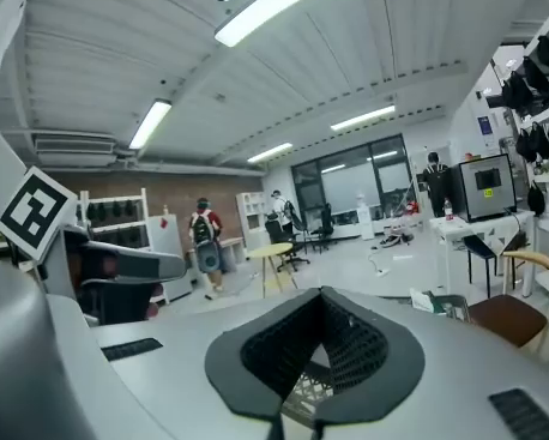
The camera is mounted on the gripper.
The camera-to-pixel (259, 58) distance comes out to 1.61 m.
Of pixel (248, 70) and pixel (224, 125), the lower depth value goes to pixel (248, 70).
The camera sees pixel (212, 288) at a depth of 3.26 m.
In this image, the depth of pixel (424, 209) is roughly 3.07 m.
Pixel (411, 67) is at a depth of 1.59 m.
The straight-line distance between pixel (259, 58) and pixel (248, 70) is 0.23 m.
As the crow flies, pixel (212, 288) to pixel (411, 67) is 4.89 m.
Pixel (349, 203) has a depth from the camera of 4.59 m.
